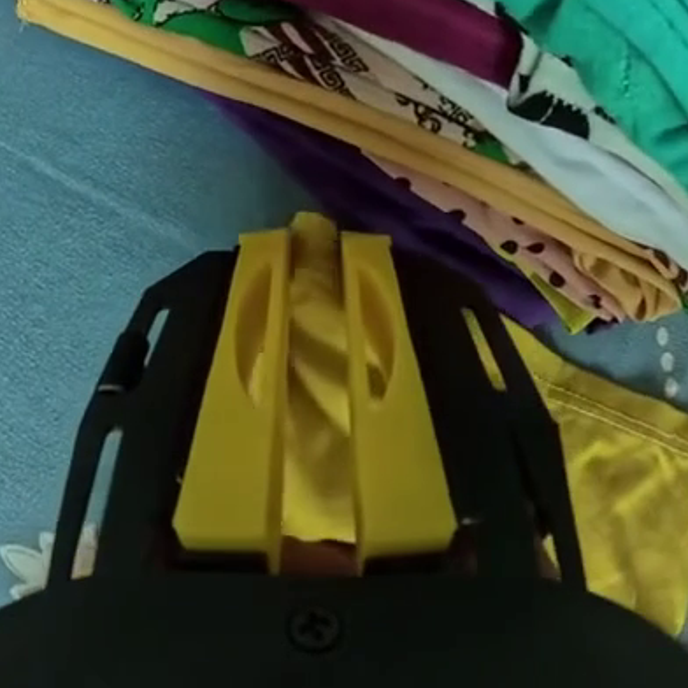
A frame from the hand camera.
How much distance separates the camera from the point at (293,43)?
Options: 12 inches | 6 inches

6 inches

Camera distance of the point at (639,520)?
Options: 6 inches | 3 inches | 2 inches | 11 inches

11 inches

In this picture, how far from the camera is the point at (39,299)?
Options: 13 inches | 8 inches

8 inches

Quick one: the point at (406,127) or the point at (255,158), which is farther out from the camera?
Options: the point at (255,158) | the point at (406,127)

the point at (255,158)

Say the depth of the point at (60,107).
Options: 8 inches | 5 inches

8 inches

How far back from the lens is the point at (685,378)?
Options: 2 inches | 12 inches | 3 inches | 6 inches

12 inches

